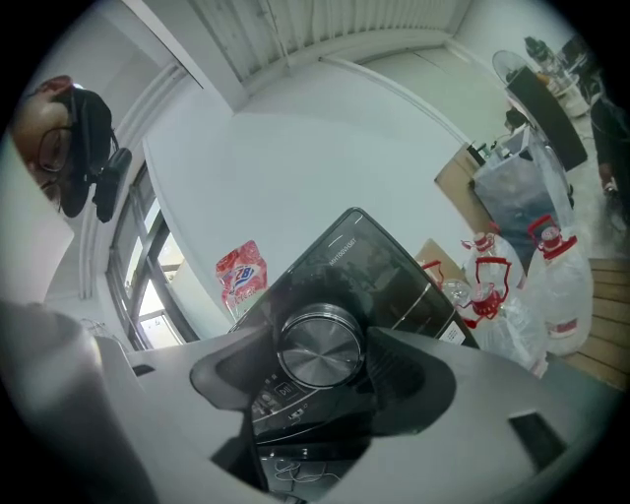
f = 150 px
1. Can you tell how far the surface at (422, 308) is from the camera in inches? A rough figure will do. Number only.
4
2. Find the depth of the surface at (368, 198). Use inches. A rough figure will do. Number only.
35
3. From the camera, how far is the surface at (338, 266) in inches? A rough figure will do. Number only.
5
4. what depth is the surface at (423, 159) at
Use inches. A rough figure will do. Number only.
34
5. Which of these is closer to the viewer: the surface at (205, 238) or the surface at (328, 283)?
surface at (328, 283)
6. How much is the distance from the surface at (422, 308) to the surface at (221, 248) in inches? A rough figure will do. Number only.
47
